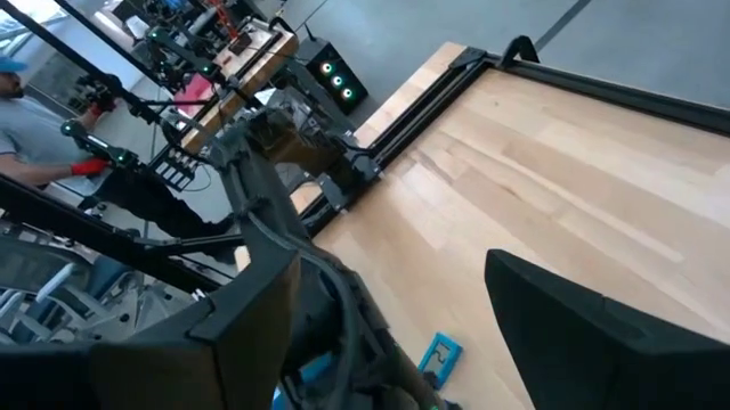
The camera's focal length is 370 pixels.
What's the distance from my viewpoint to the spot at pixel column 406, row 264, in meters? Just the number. 0.601
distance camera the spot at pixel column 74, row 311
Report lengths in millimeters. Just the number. 2328
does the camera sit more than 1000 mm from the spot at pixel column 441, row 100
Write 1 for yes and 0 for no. 0
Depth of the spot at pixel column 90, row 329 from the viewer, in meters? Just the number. 2.637
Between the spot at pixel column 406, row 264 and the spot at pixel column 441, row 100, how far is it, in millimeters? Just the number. 363
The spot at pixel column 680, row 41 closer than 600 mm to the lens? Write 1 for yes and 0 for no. 0
